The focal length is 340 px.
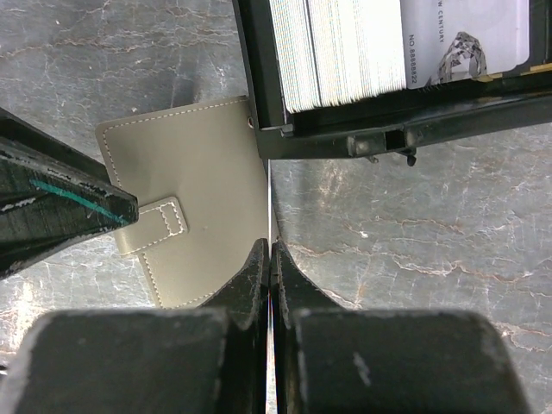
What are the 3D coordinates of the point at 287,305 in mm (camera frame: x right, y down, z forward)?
(3, 23, 80)

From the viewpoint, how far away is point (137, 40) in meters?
0.193

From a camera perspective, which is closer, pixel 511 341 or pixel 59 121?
pixel 59 121

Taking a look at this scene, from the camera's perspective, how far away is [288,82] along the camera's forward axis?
0.144 meters

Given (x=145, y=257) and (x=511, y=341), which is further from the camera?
(x=511, y=341)

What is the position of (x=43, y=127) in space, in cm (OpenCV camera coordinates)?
(-14.4, -5.1, 20.9)

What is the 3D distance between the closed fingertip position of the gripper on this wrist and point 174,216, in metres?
0.055

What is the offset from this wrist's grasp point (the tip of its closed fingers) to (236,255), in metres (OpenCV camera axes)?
(-0.019, 0.009, 0.043)

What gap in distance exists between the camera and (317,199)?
21.2 cm

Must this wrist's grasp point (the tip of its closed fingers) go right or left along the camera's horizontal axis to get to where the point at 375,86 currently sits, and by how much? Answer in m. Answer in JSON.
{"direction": "right", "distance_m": 0.045}

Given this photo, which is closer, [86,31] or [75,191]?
[75,191]

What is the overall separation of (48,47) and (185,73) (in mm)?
82

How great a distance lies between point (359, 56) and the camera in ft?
0.460

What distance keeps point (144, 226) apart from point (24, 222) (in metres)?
0.053

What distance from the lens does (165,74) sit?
0.648ft

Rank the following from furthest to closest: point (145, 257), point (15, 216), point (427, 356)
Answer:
point (145, 257) > point (15, 216) > point (427, 356)

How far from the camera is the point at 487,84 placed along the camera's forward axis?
0.169m

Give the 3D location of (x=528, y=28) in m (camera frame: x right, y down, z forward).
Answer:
(0.108, -0.076, 0.142)

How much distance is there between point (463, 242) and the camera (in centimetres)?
21.5

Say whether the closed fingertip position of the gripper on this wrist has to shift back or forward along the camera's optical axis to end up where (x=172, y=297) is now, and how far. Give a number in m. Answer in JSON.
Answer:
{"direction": "forward", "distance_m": 0.030}

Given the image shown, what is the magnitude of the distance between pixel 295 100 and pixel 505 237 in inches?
6.55

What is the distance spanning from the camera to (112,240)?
22.6 cm

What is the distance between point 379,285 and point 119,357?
21.4 centimetres

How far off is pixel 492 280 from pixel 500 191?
60 mm

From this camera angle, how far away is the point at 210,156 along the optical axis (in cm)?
17.7

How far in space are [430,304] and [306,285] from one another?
0.553ft

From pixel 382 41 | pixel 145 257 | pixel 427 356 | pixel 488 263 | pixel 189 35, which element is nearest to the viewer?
pixel 427 356
